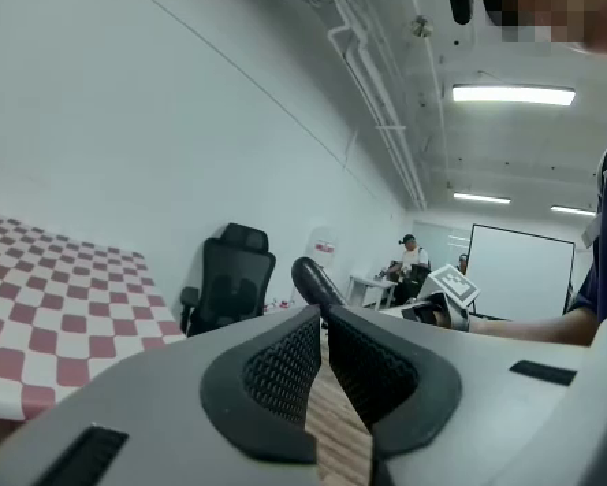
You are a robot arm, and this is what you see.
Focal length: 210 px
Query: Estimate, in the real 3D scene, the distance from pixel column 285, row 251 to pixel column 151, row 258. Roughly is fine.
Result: 4 ft
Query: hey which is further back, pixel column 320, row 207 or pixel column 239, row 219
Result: pixel column 320, row 207
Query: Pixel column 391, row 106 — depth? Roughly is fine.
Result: 6 ft
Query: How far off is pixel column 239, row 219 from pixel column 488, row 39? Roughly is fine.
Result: 10 ft
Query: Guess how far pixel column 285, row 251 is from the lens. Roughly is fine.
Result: 6 ft
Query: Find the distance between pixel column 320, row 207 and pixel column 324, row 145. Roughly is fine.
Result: 2 ft
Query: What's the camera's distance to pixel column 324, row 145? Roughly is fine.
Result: 7 ft
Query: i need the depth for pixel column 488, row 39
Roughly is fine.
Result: 3 ft
